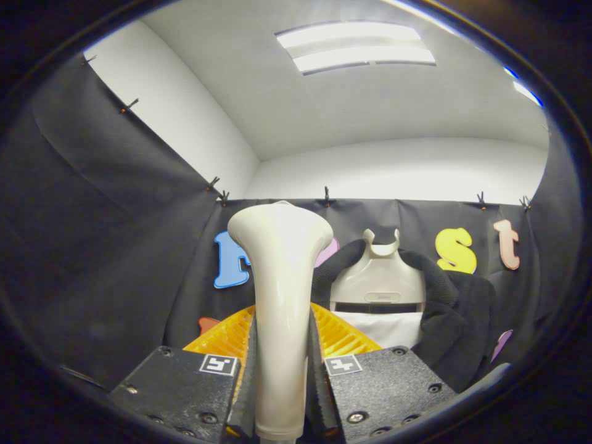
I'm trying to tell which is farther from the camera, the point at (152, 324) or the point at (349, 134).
The point at (349, 134) is the more distant one.
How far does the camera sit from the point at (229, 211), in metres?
1.0 m from the camera.
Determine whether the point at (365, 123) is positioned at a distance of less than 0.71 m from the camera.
No
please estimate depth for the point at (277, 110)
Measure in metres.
I'd say 1.6 m.
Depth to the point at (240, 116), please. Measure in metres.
The depth is 1.7 m.
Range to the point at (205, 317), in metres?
Somewhere near 0.6 m.
